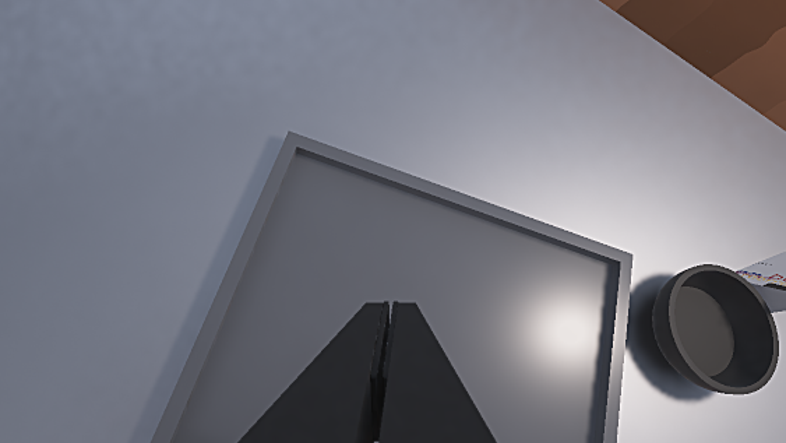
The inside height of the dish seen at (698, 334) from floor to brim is 0.9in.
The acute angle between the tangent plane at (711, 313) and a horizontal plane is 0 degrees.
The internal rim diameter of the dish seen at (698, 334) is 2.5in.
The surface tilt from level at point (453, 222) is 0 degrees.
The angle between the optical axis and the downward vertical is 20 degrees.
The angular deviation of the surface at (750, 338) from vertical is 18 degrees.
